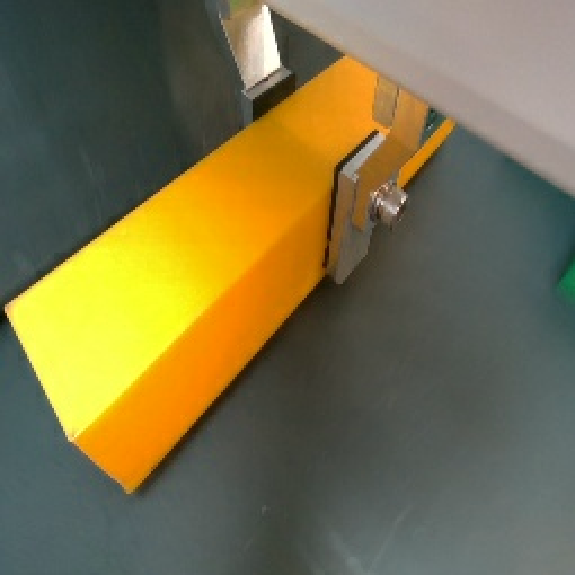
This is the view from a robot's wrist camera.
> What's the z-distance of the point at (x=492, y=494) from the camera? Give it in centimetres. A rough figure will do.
11 cm
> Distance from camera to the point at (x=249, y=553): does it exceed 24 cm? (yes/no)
no
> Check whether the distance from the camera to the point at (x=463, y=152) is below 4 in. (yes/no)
no
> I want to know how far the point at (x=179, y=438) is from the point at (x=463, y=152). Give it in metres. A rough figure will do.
0.18 m
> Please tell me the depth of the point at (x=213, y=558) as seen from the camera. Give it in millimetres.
102 mm
